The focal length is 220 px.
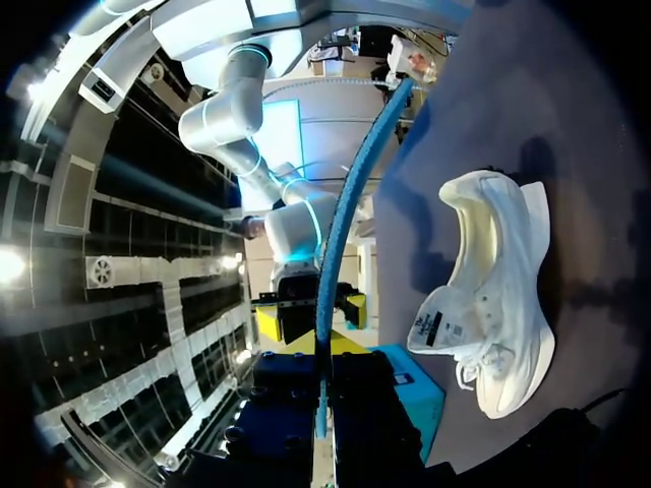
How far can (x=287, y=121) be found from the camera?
160.4 cm

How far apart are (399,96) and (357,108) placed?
2.663m

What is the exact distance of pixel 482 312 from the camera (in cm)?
13.9

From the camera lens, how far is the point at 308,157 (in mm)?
2191

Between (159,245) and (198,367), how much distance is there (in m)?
2.918

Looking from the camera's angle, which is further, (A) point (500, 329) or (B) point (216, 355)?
(B) point (216, 355)

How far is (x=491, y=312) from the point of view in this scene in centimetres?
13.5

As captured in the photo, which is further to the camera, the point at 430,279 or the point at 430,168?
the point at 430,279

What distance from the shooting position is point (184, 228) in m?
4.114

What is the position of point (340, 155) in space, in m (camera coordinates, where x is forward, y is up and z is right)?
(2.200, 1.032, 0.179)

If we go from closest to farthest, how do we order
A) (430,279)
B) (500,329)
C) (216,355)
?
(500,329) < (430,279) < (216,355)

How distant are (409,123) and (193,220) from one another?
4851mm

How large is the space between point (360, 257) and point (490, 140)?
1.715 meters

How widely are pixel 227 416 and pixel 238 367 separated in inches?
66.72

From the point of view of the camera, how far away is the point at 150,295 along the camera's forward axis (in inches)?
119.17

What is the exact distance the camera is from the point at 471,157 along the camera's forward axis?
0.262m

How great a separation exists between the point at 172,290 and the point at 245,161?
4.421m

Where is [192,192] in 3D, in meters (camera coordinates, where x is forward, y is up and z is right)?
(3.981, 1.239, -2.877)

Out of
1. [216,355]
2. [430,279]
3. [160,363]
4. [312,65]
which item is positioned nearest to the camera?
[430,279]

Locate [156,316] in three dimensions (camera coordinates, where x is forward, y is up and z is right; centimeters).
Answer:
(308.8, -131.4, -325.6)

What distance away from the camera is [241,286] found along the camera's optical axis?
6.225 metres

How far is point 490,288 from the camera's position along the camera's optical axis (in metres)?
0.135
